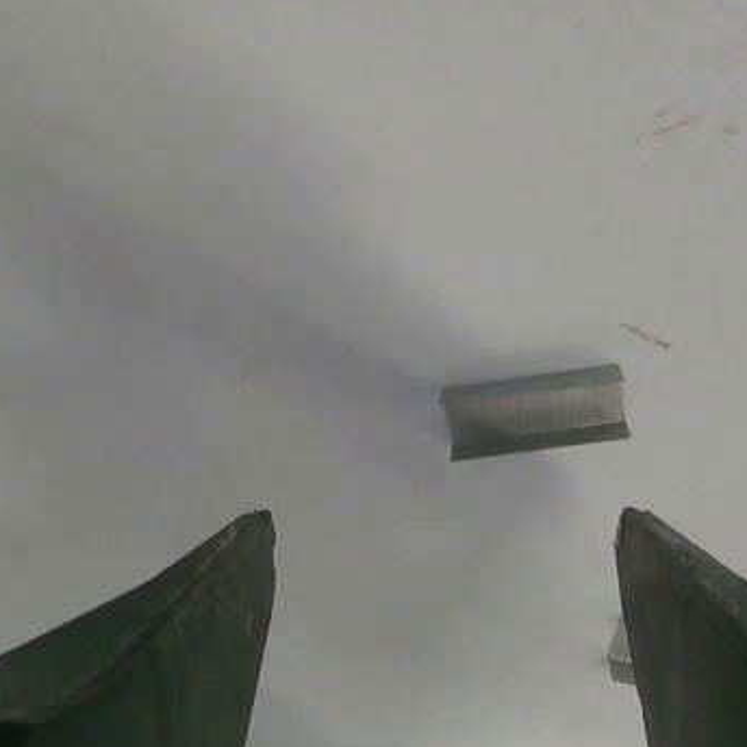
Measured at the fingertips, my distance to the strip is 3.5 cm.
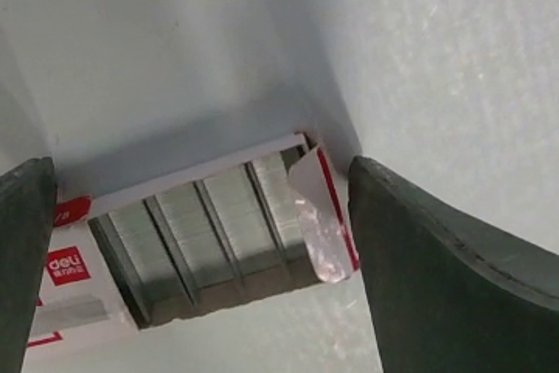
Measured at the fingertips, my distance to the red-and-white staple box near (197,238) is 2.0 cm.
